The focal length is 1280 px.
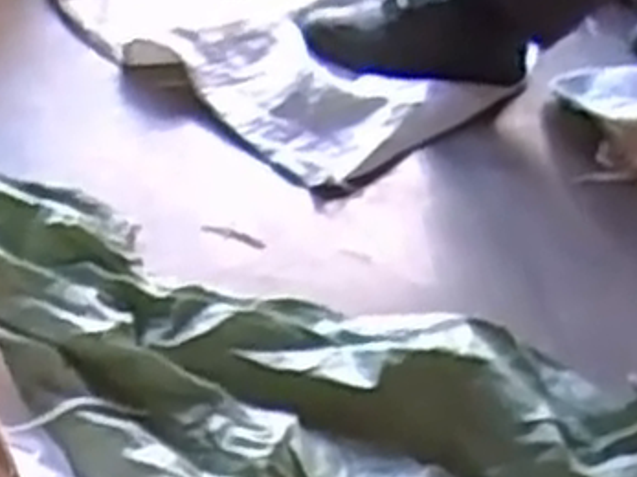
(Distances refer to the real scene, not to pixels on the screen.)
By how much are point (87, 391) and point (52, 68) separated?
458 mm

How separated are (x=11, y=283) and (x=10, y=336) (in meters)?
0.05

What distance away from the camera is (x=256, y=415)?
1098mm

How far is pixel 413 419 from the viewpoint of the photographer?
1.13 meters

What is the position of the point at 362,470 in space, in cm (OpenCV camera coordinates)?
(3.3, 19.3, 110.7)

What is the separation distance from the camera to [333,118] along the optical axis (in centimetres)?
146.6

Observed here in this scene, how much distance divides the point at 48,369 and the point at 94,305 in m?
0.07

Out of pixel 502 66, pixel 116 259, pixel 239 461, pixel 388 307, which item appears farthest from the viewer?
pixel 502 66

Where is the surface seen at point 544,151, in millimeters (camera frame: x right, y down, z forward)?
(252, -102, 1551)

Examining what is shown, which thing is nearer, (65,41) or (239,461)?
(239,461)

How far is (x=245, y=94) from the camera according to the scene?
1.47 meters

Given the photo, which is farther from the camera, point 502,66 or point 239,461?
point 502,66

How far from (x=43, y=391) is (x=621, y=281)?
2.130 ft

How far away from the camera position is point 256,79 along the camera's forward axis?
1485 millimetres

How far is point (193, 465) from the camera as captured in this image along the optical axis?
1052 millimetres

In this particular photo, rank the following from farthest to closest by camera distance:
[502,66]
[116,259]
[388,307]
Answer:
[502,66], [388,307], [116,259]

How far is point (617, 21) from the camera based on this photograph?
1.75 metres

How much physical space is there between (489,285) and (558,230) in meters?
0.13

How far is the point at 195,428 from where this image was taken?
1.08 metres

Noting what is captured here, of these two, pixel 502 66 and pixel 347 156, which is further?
pixel 502 66

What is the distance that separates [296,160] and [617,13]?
1.865 ft

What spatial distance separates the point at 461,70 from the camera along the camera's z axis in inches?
63.91

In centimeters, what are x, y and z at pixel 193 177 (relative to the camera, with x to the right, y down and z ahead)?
(-13.5, -6.6, 139.4)
